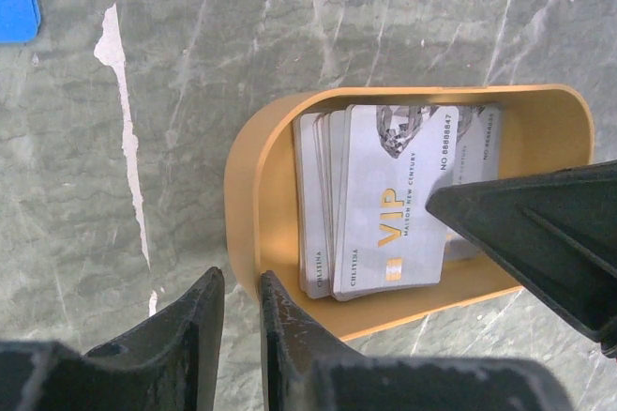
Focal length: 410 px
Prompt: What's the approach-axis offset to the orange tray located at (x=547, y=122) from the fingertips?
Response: 3.9 inches

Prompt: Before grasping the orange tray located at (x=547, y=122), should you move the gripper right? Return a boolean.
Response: true

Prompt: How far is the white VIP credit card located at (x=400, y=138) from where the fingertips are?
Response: 3.6 inches

